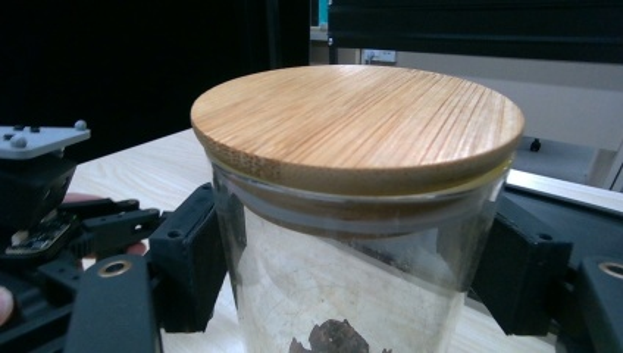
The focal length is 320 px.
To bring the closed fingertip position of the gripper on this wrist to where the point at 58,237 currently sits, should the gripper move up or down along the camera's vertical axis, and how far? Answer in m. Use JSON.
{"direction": "down", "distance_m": 0.026}

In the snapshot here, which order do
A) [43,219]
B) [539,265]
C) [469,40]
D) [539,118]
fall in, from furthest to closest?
1. [539,118]
2. [469,40]
3. [43,219]
4. [539,265]

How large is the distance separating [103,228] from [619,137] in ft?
5.578

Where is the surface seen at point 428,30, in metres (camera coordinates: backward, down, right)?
(-0.369, -0.170, 0.136)

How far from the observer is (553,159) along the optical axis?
1918mm

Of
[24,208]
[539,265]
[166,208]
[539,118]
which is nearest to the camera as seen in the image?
[539,265]

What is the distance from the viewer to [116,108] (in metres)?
1.097

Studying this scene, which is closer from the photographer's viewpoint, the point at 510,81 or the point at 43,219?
the point at 43,219

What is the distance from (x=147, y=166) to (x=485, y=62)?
4.828 feet

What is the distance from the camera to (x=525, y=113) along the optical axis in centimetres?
140.0

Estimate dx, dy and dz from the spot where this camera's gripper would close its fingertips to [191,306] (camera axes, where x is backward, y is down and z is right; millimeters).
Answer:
(44, 21, -34)

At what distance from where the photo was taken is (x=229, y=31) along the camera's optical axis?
1521mm

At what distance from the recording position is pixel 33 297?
0.139m

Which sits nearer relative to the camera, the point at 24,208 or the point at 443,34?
the point at 24,208

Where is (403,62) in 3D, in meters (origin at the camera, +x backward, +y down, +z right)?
(-1.640, -0.587, 0.475)

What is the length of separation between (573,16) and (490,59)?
1290 millimetres

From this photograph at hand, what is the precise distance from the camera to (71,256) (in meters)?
0.170

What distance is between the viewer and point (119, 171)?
47.8 centimetres

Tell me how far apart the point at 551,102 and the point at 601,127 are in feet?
0.651

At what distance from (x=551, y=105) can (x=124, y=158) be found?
1566 millimetres

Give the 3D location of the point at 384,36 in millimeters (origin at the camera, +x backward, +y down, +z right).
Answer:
(-401, -177, 92)

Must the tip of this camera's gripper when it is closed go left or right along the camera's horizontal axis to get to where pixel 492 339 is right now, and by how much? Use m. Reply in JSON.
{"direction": "right", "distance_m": 0.121}

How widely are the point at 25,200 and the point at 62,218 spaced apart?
1.52 inches

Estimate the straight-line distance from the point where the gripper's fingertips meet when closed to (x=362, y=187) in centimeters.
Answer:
7.0

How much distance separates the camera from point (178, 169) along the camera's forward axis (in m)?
0.480

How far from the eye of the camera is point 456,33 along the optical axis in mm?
353

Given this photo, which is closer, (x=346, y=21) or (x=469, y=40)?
(x=469, y=40)
